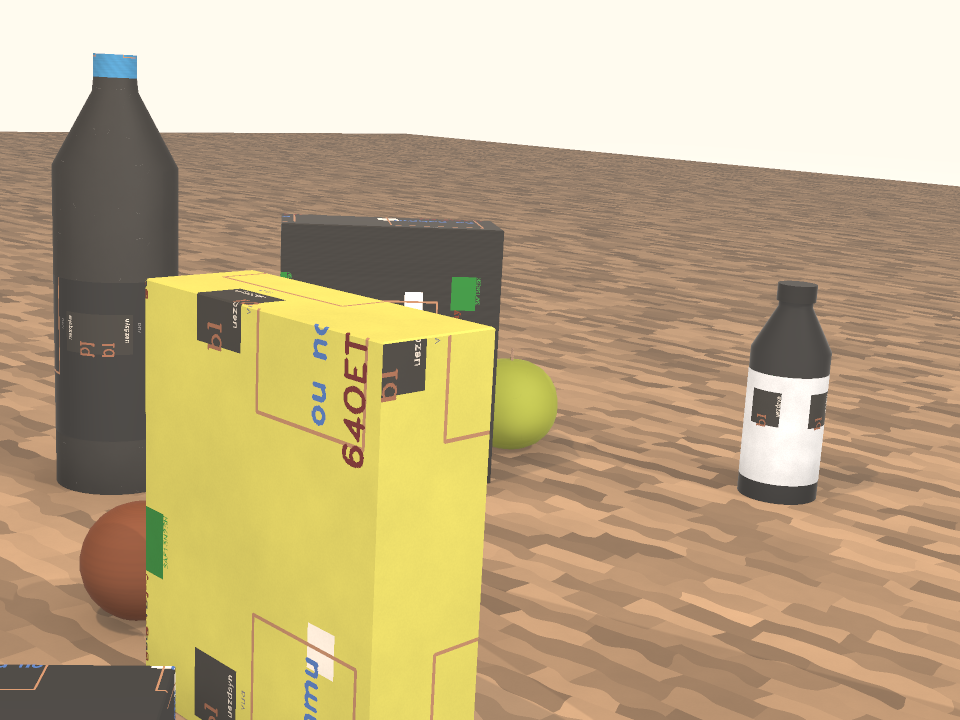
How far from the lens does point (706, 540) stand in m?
0.920

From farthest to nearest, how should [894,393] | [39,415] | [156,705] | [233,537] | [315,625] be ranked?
[894,393], [39,415], [233,537], [315,625], [156,705]

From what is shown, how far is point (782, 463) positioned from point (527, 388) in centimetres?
21.6

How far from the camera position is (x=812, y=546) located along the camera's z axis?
0.919m

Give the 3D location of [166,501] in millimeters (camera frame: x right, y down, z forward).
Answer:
(-148, 67, 620)

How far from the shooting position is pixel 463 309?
98.9cm

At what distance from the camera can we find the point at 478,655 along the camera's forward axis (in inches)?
28.27

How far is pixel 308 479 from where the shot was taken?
53.8cm

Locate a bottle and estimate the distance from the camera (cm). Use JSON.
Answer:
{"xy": [786, 402], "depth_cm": 99.2}

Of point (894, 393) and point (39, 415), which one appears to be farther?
point (894, 393)

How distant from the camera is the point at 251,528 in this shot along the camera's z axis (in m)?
0.572

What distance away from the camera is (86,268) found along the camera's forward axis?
0.915m

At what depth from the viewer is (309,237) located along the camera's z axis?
3.151 feet

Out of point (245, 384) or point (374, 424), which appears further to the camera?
point (245, 384)

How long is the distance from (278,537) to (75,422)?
0.435 meters

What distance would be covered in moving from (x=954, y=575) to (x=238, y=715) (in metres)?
0.511

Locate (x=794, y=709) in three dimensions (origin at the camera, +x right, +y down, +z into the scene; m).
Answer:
(0.162, 0.180, 0.675)

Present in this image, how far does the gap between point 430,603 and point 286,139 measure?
5.305m
